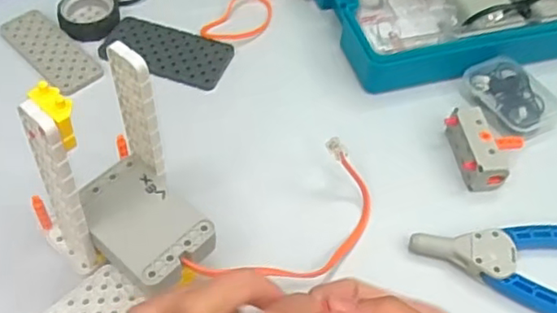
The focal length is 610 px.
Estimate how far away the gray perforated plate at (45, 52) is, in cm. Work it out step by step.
Endpoints: (13, 18), (89, 85)
Physical span ≈ 8.0 cm
Apparent span = sqrt((89 - 13)^2 + (85 - 18)^2) = 101 px
Depth = focal length * physical span / apparent span = 610 * 8.0 / 101 = 48.3 cm
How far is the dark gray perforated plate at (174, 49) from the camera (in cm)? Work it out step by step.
Endpoints: (107, 35), (225, 69)
Physical span ≈ 9.6 cm
Apparent span = sqrt((225 - 107)^2 + (69 - 35)^2) = 123 px
Depth = focal length * physical span / apparent span = 610 * 9.6 / 123 = 47.6 cm
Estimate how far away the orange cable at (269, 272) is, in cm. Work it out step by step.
Endpoints: (183, 276), (342, 146)
Physical span ≈ 12.2 cm
Apparent span = sqrt((342 - 183)^2 + (276 - 146)^2) = 205 px
Depth = focal length * physical span / apparent span = 610 * 12.2 / 205 = 36.3 cm
